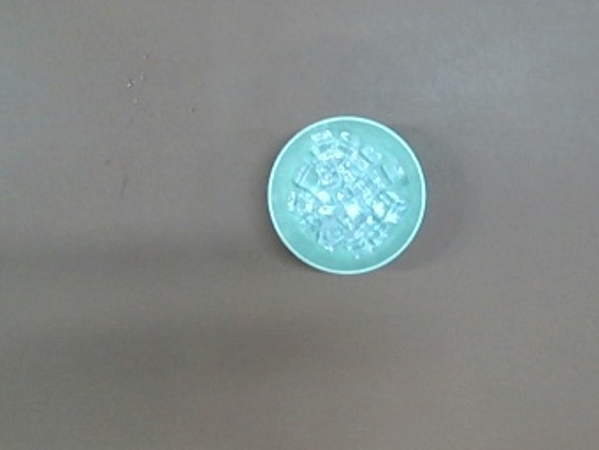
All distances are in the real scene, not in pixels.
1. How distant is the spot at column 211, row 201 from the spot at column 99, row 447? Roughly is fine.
268 mm
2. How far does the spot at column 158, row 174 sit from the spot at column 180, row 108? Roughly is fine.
64 mm
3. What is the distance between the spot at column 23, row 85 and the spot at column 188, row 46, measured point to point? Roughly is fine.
155 mm
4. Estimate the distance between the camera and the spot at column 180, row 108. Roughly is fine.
634 mm
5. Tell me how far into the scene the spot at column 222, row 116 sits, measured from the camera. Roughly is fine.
632 mm
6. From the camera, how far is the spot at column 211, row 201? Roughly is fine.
643 mm
